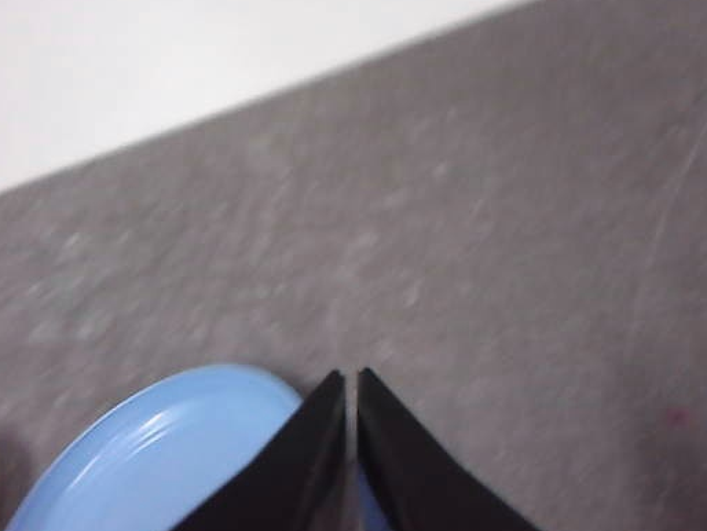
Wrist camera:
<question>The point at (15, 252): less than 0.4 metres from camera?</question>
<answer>no</answer>
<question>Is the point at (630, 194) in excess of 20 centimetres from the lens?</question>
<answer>yes</answer>
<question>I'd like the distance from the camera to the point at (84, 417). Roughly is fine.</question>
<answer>The camera is 44 centimetres from the point at (84, 417).</answer>
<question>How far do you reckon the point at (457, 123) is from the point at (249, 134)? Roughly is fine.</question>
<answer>Straight line: 26 centimetres.</answer>
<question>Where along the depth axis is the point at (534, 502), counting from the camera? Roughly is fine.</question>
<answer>It's 28 centimetres away.</answer>
